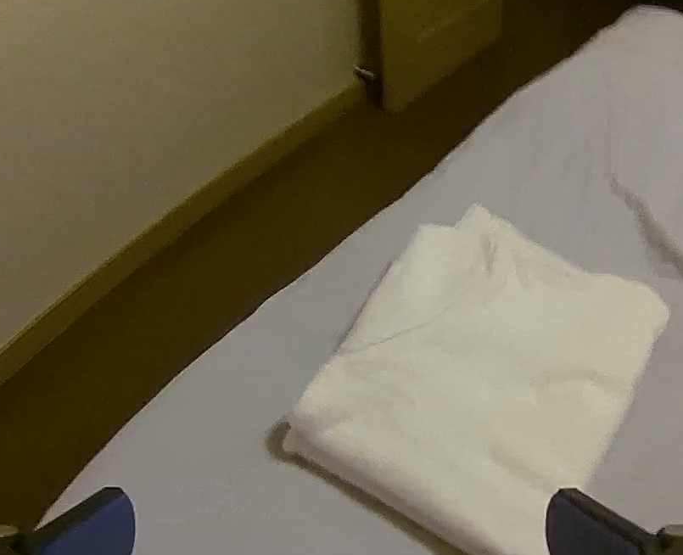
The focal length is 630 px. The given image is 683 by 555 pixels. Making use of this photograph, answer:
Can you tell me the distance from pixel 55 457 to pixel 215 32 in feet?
3.175

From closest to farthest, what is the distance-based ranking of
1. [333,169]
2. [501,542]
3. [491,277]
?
1. [501,542]
2. [491,277]
3. [333,169]

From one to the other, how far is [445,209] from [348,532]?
0.379m

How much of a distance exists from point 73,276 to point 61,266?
0.041m

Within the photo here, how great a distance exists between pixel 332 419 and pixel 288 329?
13.6 centimetres

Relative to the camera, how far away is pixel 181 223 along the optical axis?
1.497 metres

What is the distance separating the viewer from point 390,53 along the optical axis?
5.425ft

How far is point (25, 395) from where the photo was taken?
4.103 feet

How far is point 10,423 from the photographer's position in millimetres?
1204

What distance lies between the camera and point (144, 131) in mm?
1294

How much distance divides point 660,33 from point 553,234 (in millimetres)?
688

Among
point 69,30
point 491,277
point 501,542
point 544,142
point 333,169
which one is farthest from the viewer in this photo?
point 333,169

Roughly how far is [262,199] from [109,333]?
51.9 cm

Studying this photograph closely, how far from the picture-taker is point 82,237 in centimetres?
128.9

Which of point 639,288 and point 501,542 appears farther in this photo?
point 639,288

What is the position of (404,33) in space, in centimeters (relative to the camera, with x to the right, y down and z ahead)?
(17.2, -68.1, 165.8)

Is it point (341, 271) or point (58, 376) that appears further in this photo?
point (58, 376)

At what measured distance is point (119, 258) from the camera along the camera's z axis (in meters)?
1.389

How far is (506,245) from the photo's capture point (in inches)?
23.99

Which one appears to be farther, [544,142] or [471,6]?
[471,6]

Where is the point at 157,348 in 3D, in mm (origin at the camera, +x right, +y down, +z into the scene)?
(-398, 148, 1320)

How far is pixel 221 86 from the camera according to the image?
4.596ft

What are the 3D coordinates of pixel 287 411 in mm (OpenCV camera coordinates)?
(-47, 116, 539)
